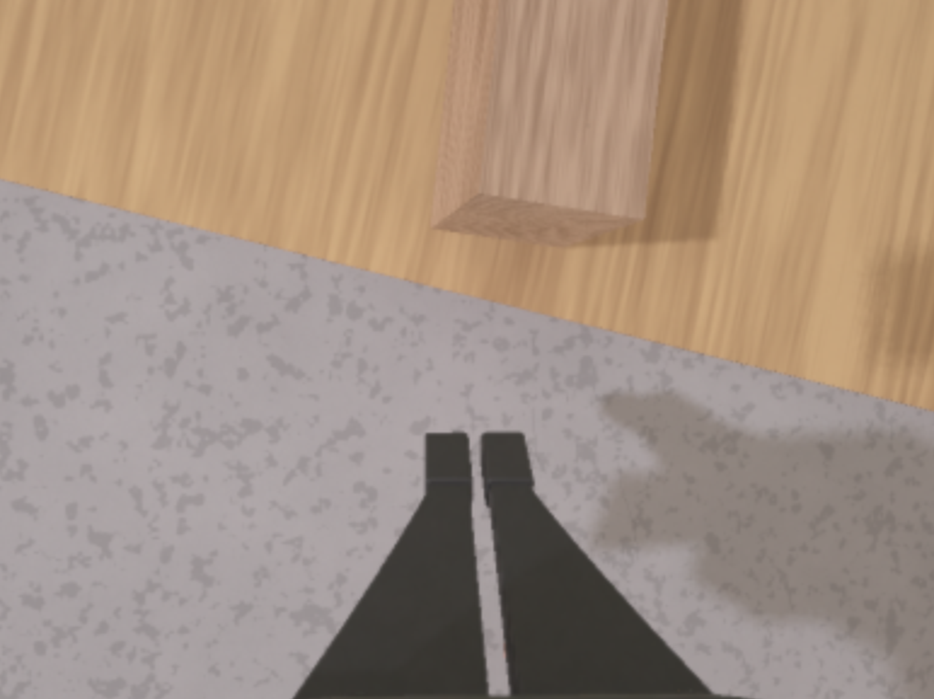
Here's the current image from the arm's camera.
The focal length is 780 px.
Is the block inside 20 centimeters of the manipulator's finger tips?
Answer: Yep
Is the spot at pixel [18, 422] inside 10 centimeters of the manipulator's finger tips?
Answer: Nope
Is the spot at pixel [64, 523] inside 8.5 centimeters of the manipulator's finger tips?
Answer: Nope
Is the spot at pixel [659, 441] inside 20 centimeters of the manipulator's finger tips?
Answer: Yep
